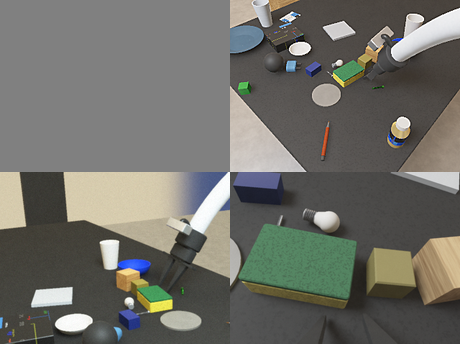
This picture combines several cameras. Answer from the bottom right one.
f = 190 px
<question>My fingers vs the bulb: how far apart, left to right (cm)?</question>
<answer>2.3 centimeters to the left to line up with the bulb.</answer>
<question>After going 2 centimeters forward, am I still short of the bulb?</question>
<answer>Yes.</answer>
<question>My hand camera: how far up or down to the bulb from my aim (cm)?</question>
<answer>Should be 9.3 centimeters up.</answer>
